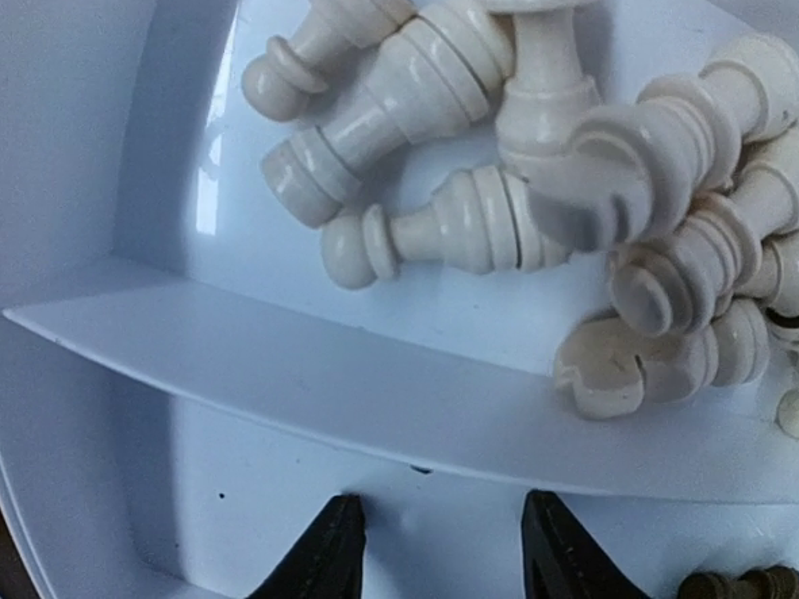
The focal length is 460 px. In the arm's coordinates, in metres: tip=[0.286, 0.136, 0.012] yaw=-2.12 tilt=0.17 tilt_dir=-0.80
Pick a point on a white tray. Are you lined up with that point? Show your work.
White tray: at (211, 304)
Going straight down, the gripper lands at: (443, 515)
Gap right in the picture ≈ -0.039 m
Gap up in the picture ≈ 0.054 m
Picture right, in the arm's axes = (cos(yaw), sin(yaw)) = (cos(-2.12), sin(-2.12)) = (-0.522, -0.853)
Picture up, in the arm's axes = (-sin(yaw), cos(yaw)) = (0.853, -0.522)
Move = gap right · picture right + gap up · picture up = -0.039 · (-0.522, -0.853) + 0.054 · (0.853, -0.522) = (0.066, 0.005) m
Target = tip + move = (0.286, 0.136) + (0.066, 0.005) = (0.352, 0.141) m
Distance to move = √(0.066² + 0.005²) = 0.066 m
Lined up (within 0.02 m)? 0.066 ≥ 0.02, so no
